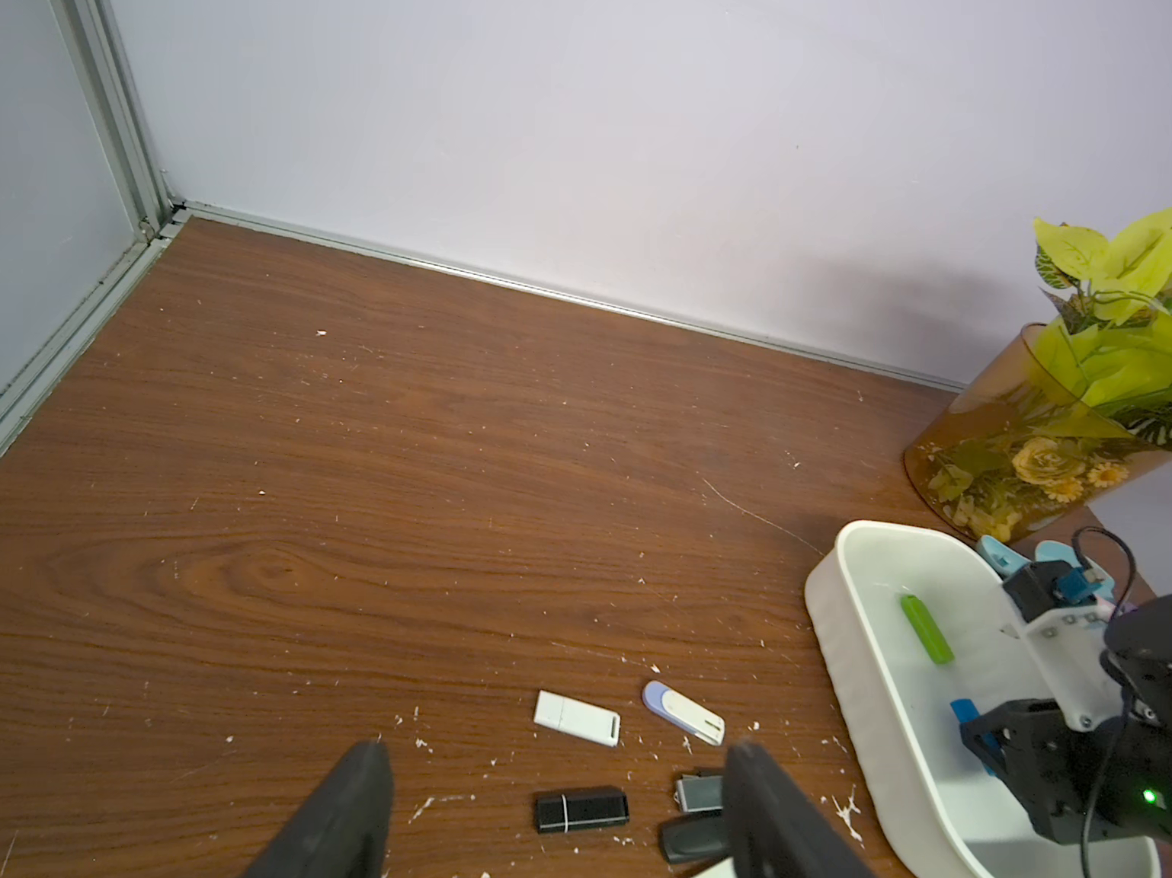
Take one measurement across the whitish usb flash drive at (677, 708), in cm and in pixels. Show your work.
Real size ≈ 6.0 cm
Endpoints: (644, 690), (723, 735)
Size in pixels = √((723 - 644)² + (735 - 690)²) = 91 px
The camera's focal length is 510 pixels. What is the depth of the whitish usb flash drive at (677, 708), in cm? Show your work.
Distance from the camera = focal length × real size / size in pixels = 510 × 6.0 / 91 = 33.6 cm
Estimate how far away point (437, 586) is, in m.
0.360
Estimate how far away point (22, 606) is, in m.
0.291
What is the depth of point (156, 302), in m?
0.443
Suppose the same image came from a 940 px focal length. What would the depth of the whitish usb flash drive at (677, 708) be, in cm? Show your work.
Distance from the camera = focal length × real size / size in pixels = 940 × 6.0 / 91 = 62.0 cm
